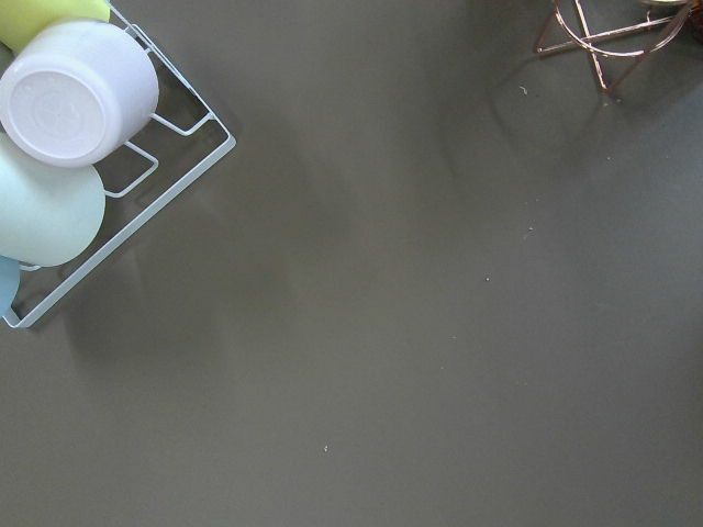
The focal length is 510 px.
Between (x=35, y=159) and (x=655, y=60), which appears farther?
(x=655, y=60)

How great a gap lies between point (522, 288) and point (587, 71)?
17.1 centimetres

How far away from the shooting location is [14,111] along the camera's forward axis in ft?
0.808

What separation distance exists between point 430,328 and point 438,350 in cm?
1.7

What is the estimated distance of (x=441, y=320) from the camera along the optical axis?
0.377 meters

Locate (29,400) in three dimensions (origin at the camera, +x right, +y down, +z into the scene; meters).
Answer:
(-0.254, 0.105, 0.401)

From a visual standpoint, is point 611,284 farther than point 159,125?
No

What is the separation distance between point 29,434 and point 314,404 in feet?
0.748

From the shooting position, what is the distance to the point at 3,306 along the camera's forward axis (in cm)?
31.6

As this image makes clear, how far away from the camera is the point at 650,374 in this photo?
1.181 ft

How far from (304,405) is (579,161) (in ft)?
0.894

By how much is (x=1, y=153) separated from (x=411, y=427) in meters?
0.304

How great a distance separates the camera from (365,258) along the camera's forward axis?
0.386 meters

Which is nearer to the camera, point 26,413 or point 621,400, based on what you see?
point 621,400

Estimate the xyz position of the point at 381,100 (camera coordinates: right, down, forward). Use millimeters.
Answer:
(23, -129, 396)

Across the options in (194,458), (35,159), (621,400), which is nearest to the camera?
(35,159)

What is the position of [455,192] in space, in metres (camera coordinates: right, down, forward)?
(0.078, -0.056, 0.384)

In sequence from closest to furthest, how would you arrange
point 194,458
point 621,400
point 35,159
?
point 35,159, point 621,400, point 194,458

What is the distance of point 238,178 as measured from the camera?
0.401 m

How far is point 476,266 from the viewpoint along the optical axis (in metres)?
0.378

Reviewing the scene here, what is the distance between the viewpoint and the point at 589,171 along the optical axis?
0.377 m

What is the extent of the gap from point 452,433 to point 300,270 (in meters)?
0.163

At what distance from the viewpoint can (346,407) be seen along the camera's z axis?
378 mm
